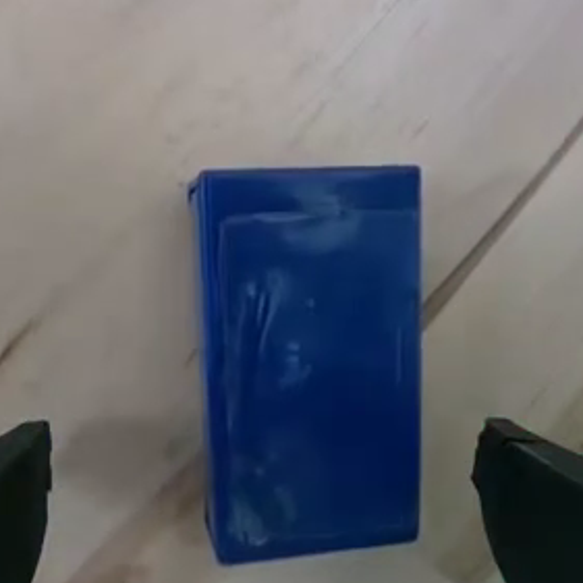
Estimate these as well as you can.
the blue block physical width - 3 cm
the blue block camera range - 10 cm
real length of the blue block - 6 cm
